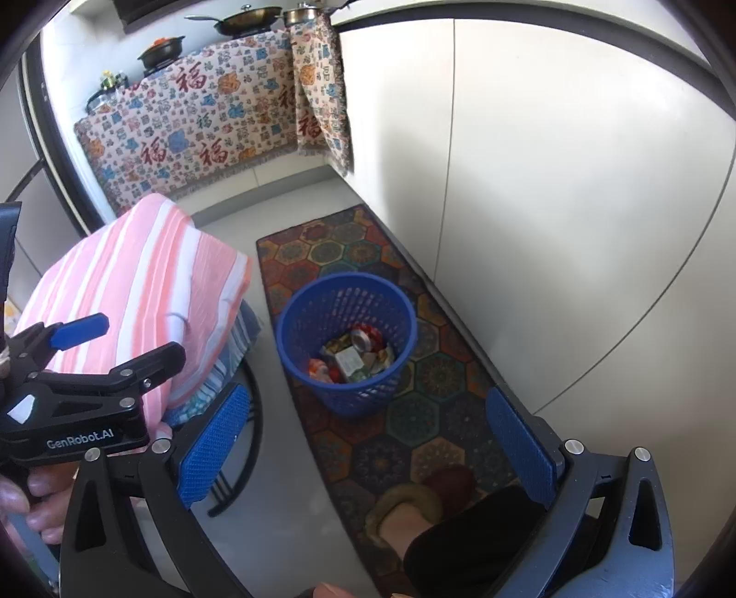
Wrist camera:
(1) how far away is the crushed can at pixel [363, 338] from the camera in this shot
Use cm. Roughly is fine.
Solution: approx. 65 centimeters
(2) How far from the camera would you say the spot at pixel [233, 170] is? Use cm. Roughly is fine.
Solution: approx. 101 centimeters
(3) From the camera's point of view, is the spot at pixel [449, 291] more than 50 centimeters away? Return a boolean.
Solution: true
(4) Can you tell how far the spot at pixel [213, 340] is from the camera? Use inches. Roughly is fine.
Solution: approx. 14 inches
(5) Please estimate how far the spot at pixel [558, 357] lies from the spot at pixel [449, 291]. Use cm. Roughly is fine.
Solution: approx. 33 centimeters
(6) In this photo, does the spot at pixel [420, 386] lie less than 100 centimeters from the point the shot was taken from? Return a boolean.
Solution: true
